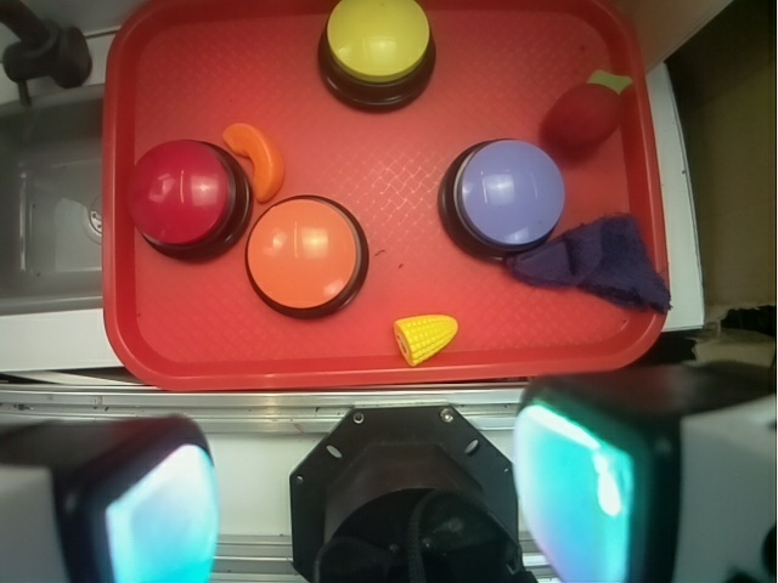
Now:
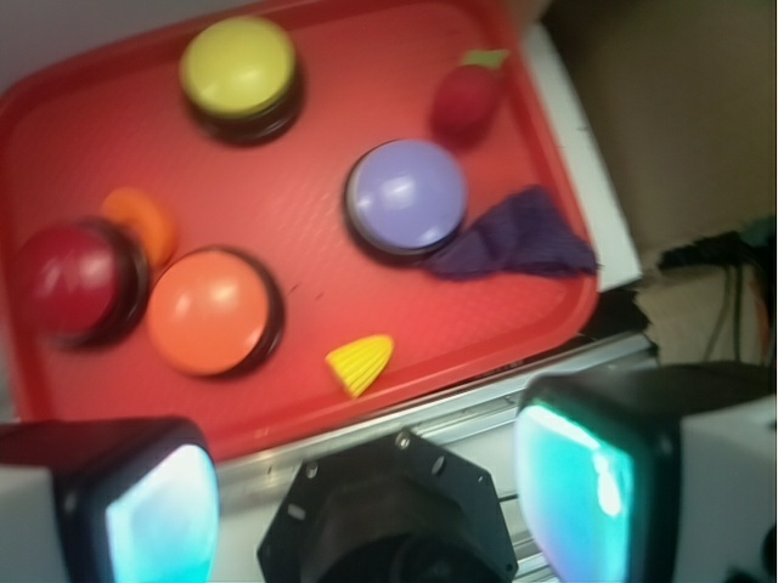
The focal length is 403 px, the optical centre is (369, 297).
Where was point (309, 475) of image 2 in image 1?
[356, 420]
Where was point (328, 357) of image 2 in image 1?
[397, 323]
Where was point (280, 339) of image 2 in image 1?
[356, 295]
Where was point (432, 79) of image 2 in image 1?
[554, 89]
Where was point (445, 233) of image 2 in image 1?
[534, 238]
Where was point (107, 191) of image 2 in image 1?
[229, 121]
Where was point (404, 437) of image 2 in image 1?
[448, 413]
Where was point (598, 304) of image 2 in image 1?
[657, 342]
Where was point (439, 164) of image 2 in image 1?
[546, 171]
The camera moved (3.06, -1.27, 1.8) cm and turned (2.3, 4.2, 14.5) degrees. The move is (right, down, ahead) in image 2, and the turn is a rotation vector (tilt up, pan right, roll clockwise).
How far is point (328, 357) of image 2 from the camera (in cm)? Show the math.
Match in image 1: (397, 323)
Lens distortion: small
Without the rotation = (397, 323) rotated by (-2.3, -4.2, -14.5) degrees = (375, 335)
Shift in x = 375 - 328 = 47 px
Pixels from centre = 375 - 369 = 6 px
Depth = (focal length * move right - pixels from centre * move ahead) / shift = (403 * 3.06 - 6 * 1.8) / 47 = (1233.18 - 10.8) / 47 = 1222.38 / 47 = 26.0 cm
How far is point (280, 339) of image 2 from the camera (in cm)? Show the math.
Match in image 1: (356, 295)
Lens distortion: small
Without the rotation = (356, 295) rotated by (-2.3, -4.2, -14.5) degrees = (329, 318)
Shift in x = 329 - 280 = 49 px
Pixels from centre = 329 - 369 = -40 px
Depth = (focal length * move right - pixels from centre * move ahead) / shift = (403 * 3.06 - (-40) * 1.8) / 49 = (1233.18 - (-72)) / 49 = 1305.18 / 49 = 26.6 cm
